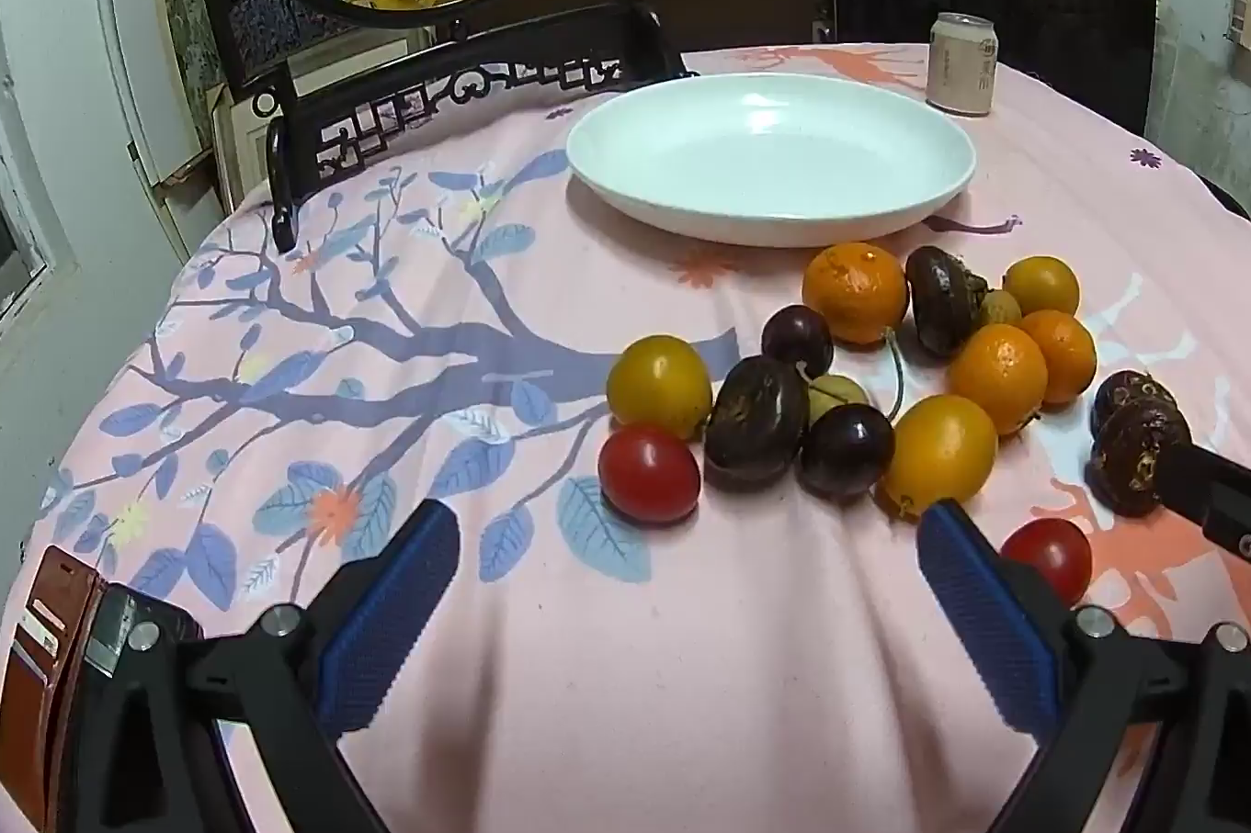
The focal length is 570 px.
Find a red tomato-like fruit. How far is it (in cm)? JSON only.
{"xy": [647, 469], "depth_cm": 16.4}
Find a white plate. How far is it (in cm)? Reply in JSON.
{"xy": [723, 158], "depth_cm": 36.3}
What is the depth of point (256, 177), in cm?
105.9
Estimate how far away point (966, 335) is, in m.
0.20
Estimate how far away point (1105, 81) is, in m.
1.06
